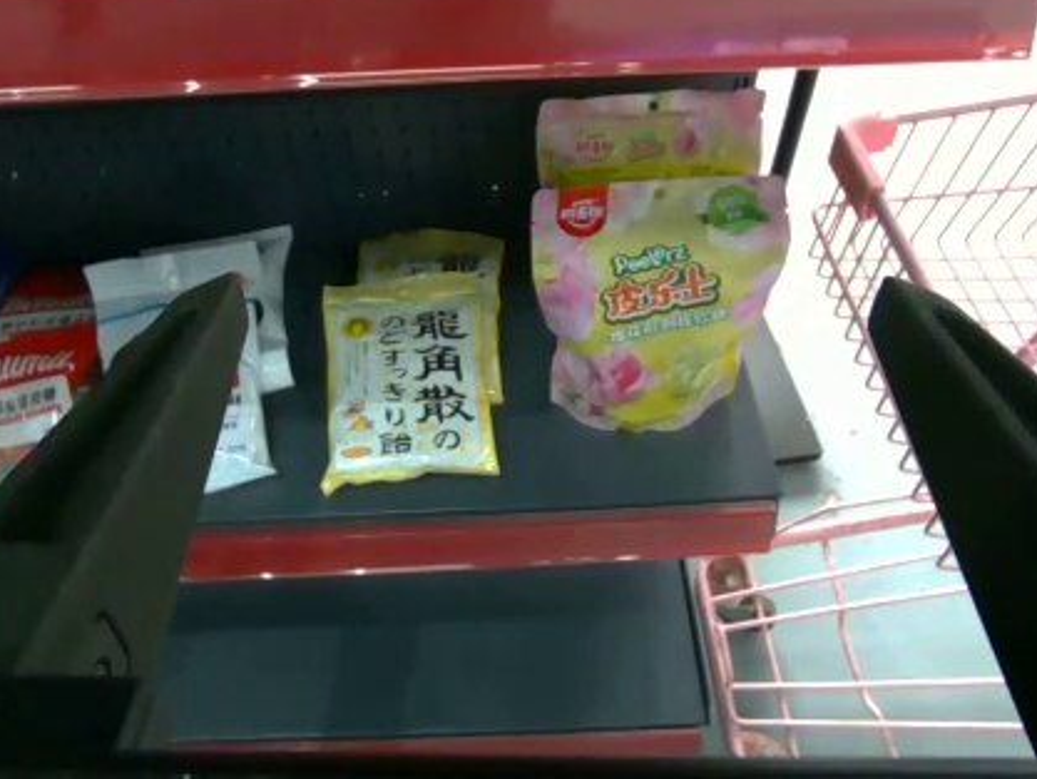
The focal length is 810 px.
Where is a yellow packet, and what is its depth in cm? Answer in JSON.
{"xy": [404, 329], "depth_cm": 67.1}
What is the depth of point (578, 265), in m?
0.549
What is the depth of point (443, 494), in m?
0.613
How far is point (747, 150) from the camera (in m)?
0.600
